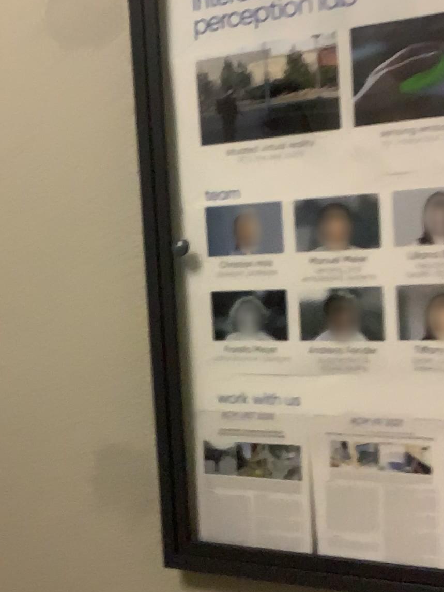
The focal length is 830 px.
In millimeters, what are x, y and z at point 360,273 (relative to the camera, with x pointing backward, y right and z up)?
(-1335, 218, 36)

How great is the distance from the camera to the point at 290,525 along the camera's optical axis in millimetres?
1410

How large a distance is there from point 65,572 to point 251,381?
1.86ft

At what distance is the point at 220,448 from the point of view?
1451mm

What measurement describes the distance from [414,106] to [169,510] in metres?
0.79

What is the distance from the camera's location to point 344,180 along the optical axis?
1.33 metres

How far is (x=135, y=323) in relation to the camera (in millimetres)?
1507

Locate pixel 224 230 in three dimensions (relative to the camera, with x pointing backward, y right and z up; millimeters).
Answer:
(-1413, 4, 111)

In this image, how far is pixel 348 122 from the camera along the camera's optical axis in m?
1.32

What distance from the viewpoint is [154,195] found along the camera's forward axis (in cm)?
147

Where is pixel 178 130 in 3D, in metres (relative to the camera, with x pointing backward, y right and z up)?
(-1.43, -0.08, 0.29)

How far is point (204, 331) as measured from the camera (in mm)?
1444

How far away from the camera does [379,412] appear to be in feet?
4.41

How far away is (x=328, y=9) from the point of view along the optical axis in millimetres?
1314
